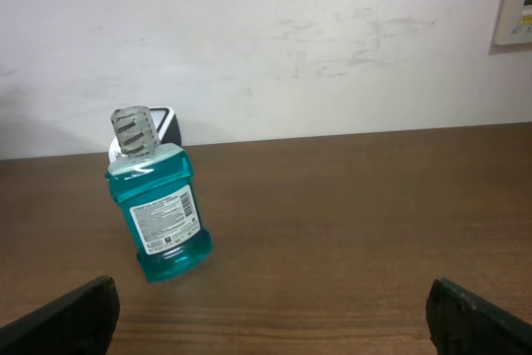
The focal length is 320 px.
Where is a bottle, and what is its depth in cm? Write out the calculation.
Pixel: (150, 176)
Edge pixels: (116, 203), (192, 177)
Span in pixels = sqrt((192 - 116)^2 + (203 - 177)^2) = 80 px
Physical span ≈ 6.9 cm
Distance from the camera = focal length * physical span / span in pixels = 320 * 6.9 / 80 = 27.6 cm
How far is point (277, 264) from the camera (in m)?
0.338
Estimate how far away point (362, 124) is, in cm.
61.0
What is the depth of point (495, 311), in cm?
7.1
